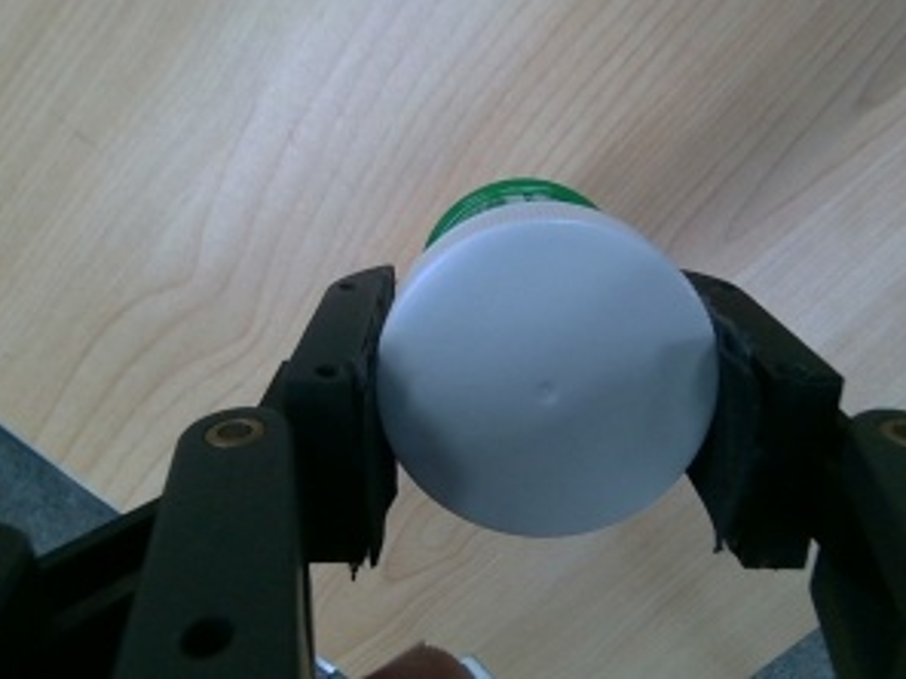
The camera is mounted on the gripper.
**Compared to 0.8 in, is the small white-capped green jar at (549, 365) wider?**
Yes

**Camera-to-small white-capped green jar at (549, 365) range, in inches?**
~3 in

